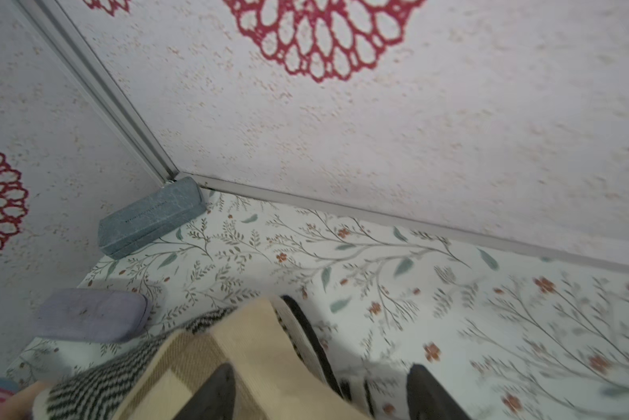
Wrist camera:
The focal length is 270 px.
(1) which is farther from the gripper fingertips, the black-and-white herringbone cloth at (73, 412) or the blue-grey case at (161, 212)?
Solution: blue-grey case
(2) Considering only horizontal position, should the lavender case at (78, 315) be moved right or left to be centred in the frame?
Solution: right
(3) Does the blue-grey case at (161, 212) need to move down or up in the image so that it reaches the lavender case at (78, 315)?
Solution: down
